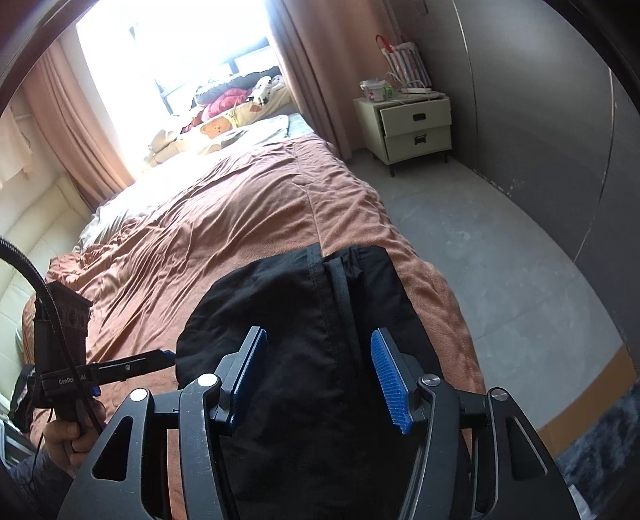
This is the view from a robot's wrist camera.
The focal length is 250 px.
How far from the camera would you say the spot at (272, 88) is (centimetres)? 121.6 centimetres.
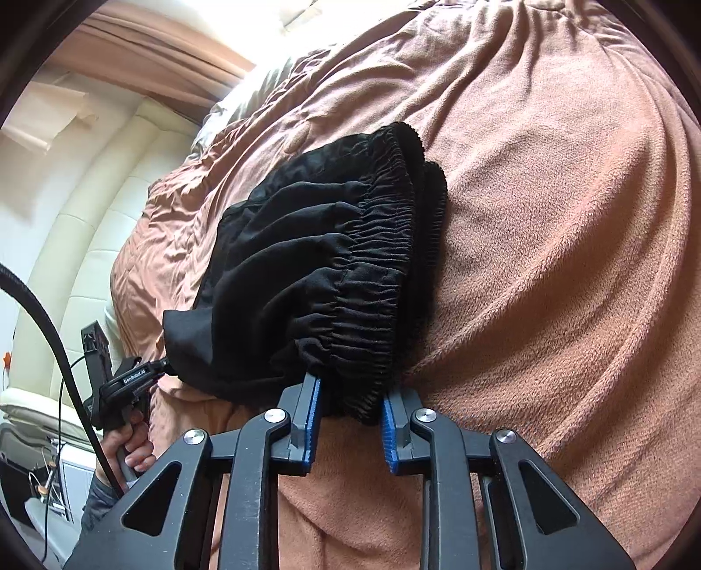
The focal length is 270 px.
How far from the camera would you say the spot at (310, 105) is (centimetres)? 28.2 centimetres.
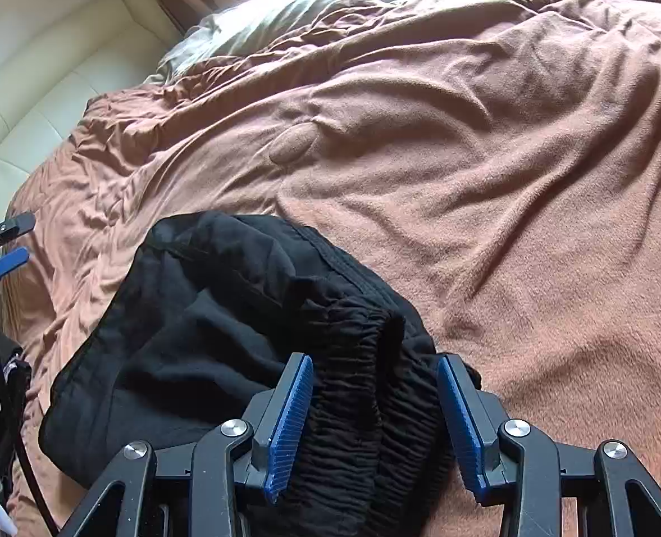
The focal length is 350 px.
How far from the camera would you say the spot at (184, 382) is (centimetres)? 16.5 centimetres.
